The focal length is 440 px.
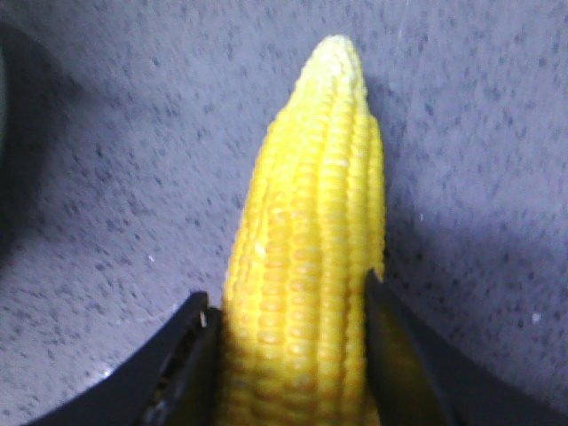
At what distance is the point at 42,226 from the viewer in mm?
194

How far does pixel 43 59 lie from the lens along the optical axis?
0.741 feet

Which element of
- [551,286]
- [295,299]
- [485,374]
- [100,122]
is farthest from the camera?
[100,122]

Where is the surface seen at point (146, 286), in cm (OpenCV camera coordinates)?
(-5.5, 3.4, 17.9)

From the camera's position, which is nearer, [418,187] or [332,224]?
[332,224]

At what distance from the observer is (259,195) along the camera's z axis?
0.399 ft

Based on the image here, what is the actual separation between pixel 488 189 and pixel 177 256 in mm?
128

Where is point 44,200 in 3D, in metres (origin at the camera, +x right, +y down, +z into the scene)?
(-0.106, -0.001, 0.198)

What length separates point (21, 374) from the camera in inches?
6.84

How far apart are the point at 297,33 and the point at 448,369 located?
6.98 inches

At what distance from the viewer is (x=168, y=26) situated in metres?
0.222

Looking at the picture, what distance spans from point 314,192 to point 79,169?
13.5 cm

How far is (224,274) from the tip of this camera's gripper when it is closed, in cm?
6.5

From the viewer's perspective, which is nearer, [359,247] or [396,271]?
[359,247]

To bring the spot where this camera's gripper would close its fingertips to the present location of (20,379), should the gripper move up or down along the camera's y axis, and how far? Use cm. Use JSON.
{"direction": "down", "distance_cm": 3.8}

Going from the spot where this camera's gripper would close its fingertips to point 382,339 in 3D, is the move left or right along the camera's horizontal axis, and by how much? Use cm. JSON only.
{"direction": "right", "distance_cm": 1.7}

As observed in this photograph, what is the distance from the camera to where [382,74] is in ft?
0.647

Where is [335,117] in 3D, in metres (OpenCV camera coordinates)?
(0.016, -0.026, 0.131)

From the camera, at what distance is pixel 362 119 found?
13.4 centimetres

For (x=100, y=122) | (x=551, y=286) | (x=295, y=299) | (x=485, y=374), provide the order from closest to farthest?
(x=485, y=374) → (x=295, y=299) → (x=551, y=286) → (x=100, y=122)

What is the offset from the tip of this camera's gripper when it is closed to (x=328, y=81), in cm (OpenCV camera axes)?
(1.2, -7.1, 2.4)

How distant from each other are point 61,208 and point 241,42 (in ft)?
0.373

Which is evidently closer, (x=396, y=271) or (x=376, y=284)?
(x=376, y=284)

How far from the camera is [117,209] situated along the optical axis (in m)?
0.192

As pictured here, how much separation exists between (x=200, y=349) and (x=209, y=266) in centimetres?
9.5

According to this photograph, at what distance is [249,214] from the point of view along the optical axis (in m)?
0.120

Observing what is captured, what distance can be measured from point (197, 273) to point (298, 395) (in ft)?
0.325
